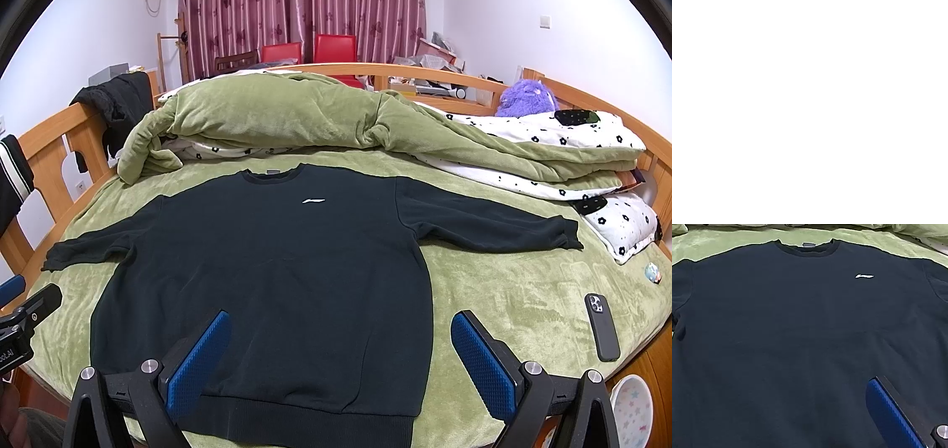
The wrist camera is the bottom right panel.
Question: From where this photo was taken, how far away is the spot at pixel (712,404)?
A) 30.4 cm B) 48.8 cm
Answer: A

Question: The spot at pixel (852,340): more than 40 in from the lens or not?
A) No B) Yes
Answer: A

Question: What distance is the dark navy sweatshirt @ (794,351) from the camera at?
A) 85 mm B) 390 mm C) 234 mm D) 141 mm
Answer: B

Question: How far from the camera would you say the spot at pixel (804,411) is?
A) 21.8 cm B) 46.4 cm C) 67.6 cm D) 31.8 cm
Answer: D

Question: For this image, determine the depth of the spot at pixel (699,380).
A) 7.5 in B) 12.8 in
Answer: B

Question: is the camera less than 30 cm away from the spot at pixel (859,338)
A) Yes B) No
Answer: B

